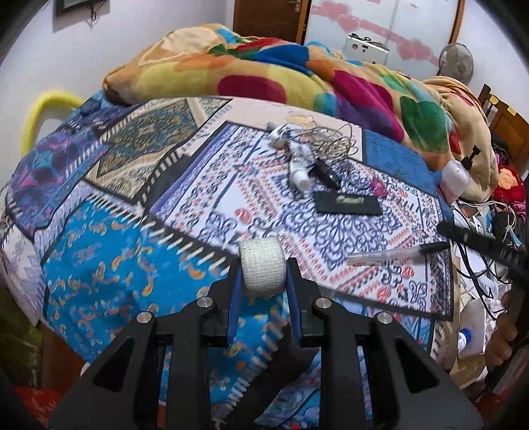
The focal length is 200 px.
Operator: Can you work out the 3D position of the white gauze roll relative to the camera? Please use x right, y down, z forward and give the numbers in centimeters.
Robot: [-0.1, 2.7, 10.8]
